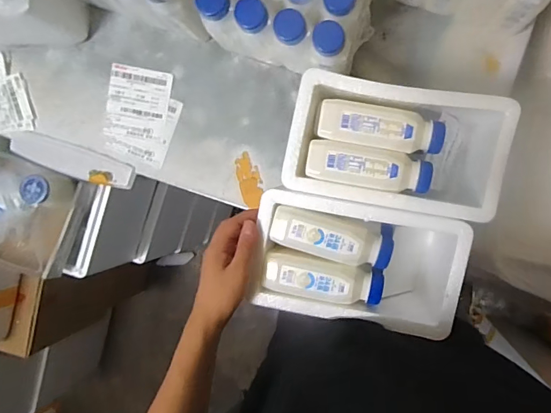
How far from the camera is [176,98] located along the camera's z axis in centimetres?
70.0

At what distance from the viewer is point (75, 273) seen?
2.771 feet

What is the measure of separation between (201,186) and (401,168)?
337 millimetres

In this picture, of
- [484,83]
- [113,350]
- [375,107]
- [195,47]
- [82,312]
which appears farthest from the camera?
[113,350]

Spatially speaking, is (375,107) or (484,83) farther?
(484,83)

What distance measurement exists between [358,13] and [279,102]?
196 millimetres

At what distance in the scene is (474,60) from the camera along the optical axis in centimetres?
60.8

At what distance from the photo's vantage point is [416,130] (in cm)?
48.0

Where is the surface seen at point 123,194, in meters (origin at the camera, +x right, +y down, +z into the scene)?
(-0.285, -0.022, 0.861)

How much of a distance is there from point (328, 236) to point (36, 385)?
3.727 feet

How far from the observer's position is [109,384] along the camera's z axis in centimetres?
169.6

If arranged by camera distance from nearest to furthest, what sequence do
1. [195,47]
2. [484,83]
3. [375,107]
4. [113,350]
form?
[375,107] → [484,83] → [195,47] → [113,350]

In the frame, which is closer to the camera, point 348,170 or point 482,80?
point 348,170

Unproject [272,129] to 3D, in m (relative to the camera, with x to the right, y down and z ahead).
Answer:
(-0.001, -0.123, 0.682)

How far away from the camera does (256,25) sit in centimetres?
52.9

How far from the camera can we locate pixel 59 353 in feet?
5.055

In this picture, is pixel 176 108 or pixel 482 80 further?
pixel 176 108

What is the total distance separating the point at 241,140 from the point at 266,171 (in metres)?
0.064

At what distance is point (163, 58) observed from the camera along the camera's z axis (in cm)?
69.4

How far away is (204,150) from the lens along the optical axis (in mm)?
692

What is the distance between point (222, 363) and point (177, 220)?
538mm

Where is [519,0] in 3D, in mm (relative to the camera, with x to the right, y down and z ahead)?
(307, -260, 495)

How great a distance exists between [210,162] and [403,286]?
0.355 m
